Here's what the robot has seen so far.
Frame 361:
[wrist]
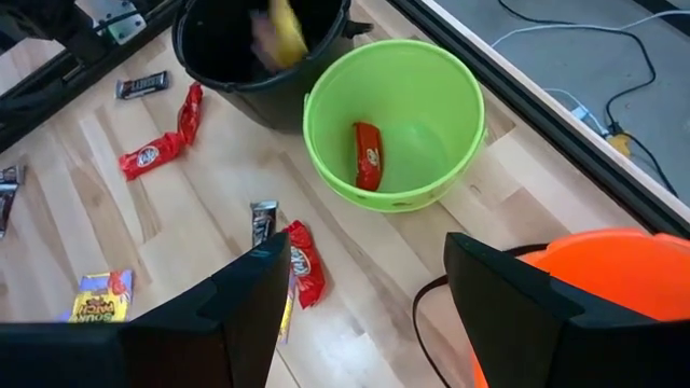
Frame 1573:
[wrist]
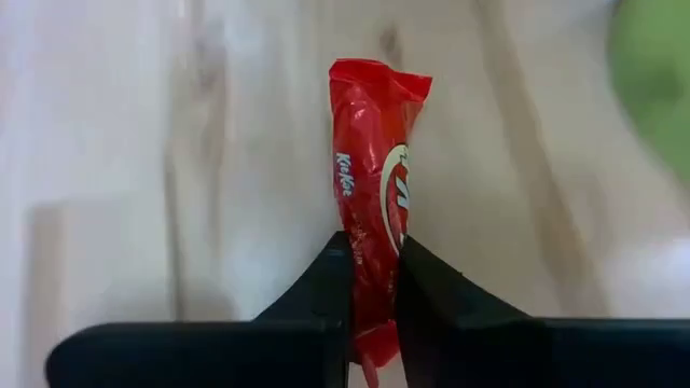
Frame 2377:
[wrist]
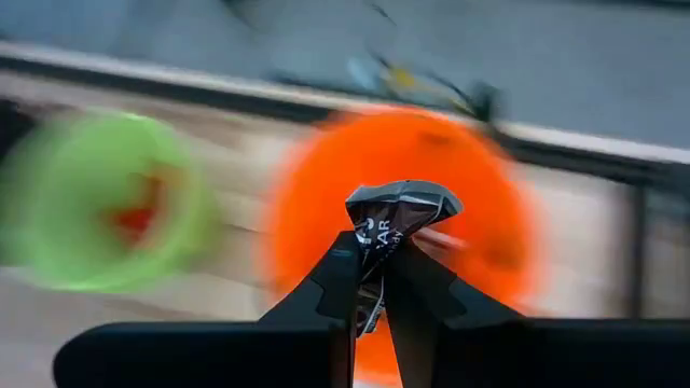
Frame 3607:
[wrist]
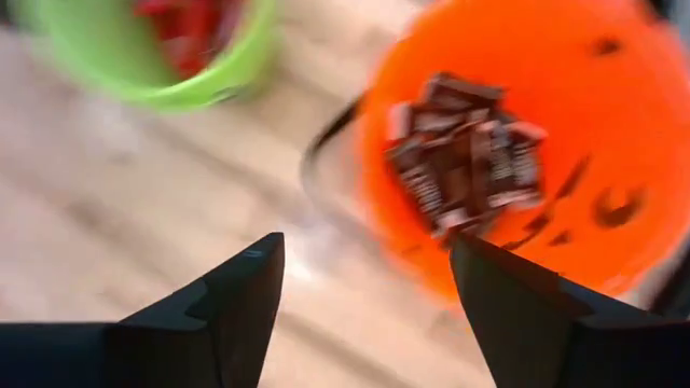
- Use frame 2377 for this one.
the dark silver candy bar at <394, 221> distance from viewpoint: 9.5cm
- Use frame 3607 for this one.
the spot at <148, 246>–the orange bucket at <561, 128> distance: 37.1cm
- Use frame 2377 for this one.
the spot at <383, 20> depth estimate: 143.7cm
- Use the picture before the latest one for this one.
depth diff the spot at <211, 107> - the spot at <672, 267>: 10.5cm
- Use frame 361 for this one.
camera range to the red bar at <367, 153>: 38.2cm
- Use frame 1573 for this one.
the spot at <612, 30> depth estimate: 13.5cm
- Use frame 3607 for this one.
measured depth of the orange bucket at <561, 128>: 26.6cm
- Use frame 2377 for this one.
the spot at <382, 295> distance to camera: 9.8cm
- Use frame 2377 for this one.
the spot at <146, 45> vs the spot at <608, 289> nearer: the spot at <608, 289>
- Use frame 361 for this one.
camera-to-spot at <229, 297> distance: 6.6cm
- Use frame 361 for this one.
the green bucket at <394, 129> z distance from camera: 40.6cm
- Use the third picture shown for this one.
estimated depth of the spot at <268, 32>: 148.7cm
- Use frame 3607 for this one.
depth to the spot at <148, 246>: 33.1cm
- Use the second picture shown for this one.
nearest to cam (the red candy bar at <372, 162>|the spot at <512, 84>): the red candy bar at <372, 162>
